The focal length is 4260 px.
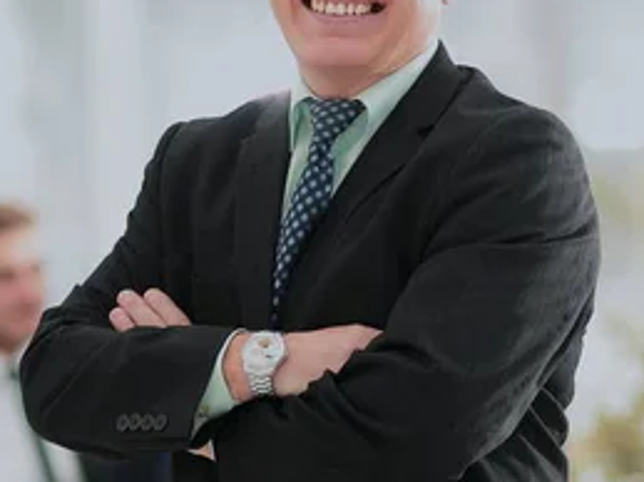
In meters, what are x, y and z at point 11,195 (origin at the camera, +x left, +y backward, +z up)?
(1.00, -13.76, 0.15)

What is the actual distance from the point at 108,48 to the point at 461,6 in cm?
130

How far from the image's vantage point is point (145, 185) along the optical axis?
13.7 feet

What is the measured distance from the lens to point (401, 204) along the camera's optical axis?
12.5 feet

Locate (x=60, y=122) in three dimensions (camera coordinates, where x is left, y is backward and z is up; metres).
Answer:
(0.86, -14.01, 0.39)

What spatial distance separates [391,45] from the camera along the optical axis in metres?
3.91

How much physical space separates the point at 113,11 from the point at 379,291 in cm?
1034

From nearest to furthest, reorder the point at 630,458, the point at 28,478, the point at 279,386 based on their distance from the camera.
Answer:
the point at 279,386 → the point at 28,478 → the point at 630,458

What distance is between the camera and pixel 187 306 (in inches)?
164

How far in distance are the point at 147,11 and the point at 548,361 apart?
1045 centimetres

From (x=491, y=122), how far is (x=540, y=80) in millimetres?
10945

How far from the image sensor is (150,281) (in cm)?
423

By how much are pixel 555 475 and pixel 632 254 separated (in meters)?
10.7

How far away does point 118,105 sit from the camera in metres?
14.1

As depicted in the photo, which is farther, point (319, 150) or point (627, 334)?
point (627, 334)

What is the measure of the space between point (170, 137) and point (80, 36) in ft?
32.6

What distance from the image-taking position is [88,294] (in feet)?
14.0

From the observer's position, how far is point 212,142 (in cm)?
408

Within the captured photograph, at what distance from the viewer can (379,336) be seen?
378cm

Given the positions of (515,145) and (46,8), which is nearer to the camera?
(515,145)

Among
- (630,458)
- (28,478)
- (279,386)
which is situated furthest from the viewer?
(630,458)

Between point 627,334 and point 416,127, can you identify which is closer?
point 416,127

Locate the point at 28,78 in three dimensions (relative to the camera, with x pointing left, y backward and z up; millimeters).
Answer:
(962, -13973, 534)
